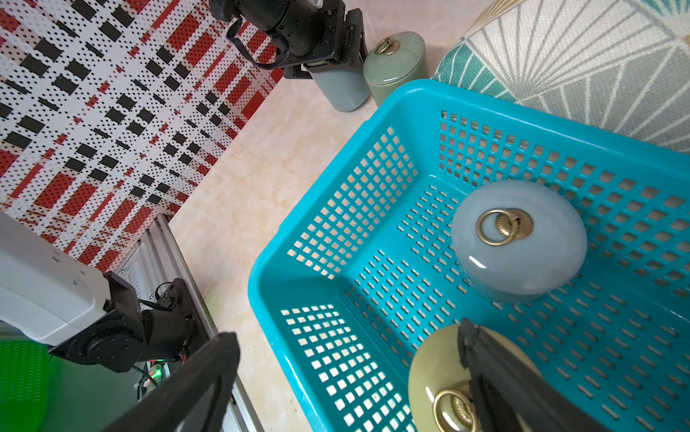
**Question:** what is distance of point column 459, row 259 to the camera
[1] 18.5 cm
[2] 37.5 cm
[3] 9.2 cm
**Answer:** [1] 18.5 cm

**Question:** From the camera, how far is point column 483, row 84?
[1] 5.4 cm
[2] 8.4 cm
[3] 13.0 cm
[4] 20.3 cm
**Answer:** [4] 20.3 cm

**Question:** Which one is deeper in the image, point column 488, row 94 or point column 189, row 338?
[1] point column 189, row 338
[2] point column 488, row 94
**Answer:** [1] point column 189, row 338

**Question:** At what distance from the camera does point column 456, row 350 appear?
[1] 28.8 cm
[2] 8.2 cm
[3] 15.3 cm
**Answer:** [3] 15.3 cm

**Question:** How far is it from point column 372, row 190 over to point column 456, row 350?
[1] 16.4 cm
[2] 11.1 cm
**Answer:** [1] 16.4 cm

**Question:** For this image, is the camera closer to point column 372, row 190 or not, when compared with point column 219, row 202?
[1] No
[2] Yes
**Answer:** [2] Yes

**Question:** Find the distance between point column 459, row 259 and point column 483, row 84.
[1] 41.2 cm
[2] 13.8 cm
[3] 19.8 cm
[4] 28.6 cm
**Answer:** [2] 13.8 cm

